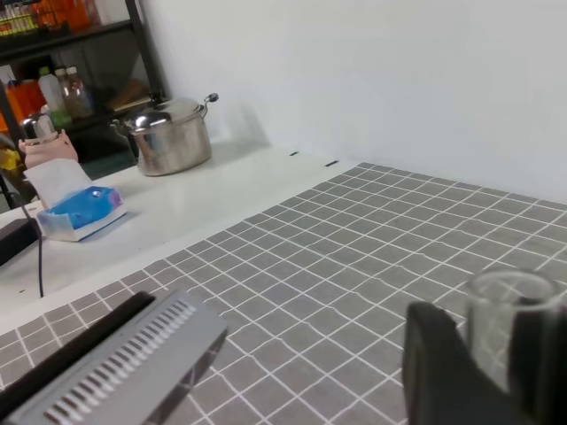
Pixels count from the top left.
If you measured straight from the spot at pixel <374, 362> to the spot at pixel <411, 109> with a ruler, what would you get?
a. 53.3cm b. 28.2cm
a.
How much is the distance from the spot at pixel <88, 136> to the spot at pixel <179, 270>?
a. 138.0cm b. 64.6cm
a.
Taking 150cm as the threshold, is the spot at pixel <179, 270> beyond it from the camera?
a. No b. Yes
a.
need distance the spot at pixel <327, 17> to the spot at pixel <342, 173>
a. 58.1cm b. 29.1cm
b.
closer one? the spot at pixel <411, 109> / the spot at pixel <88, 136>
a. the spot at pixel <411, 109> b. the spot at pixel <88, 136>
a.
